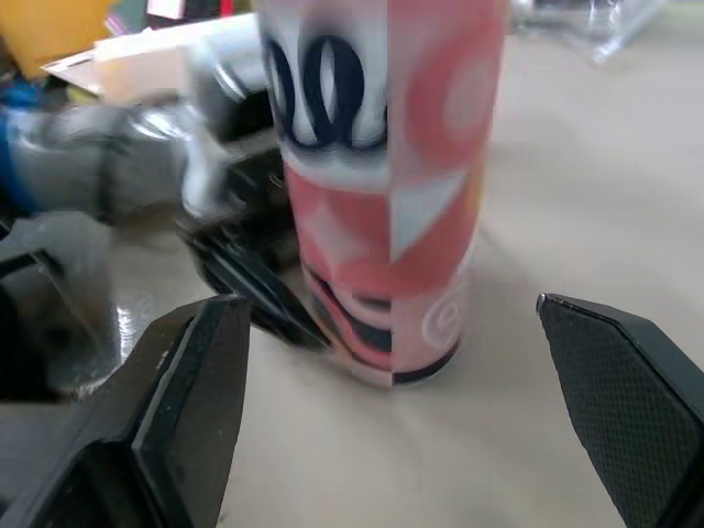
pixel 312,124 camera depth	10.8 centimetres
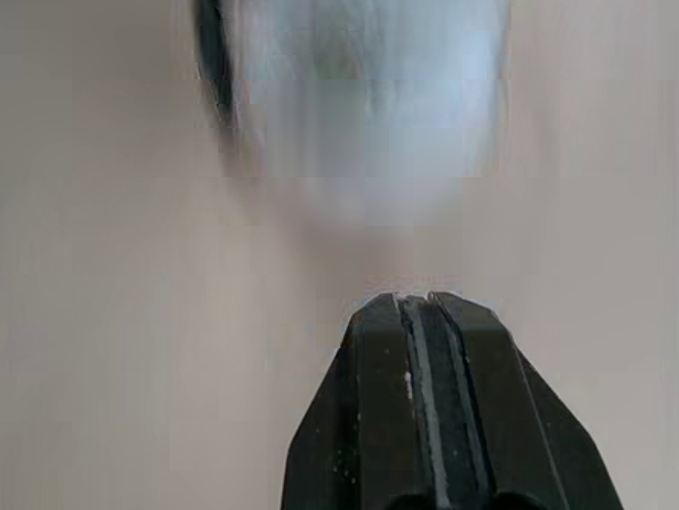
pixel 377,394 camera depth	6.5 centimetres
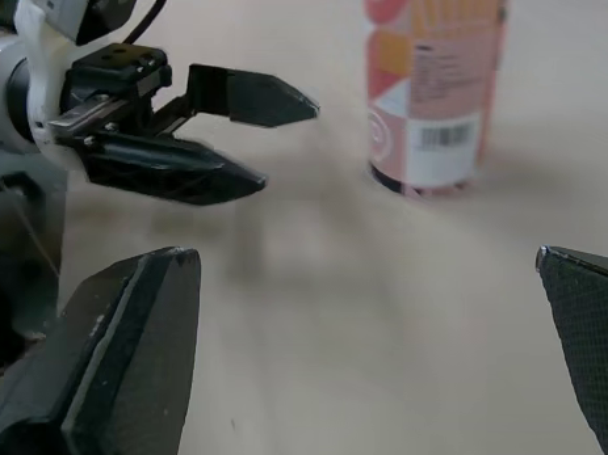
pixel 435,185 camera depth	28.1 centimetres
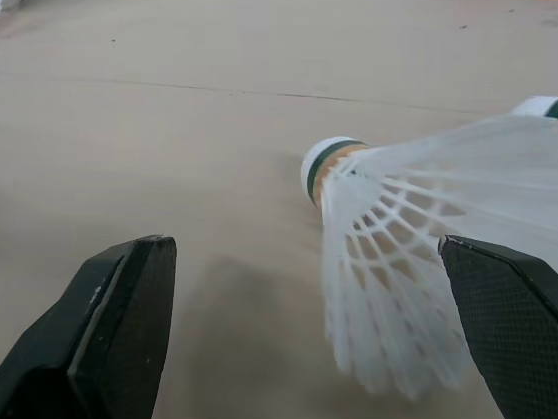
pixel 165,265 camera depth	8.7 centimetres
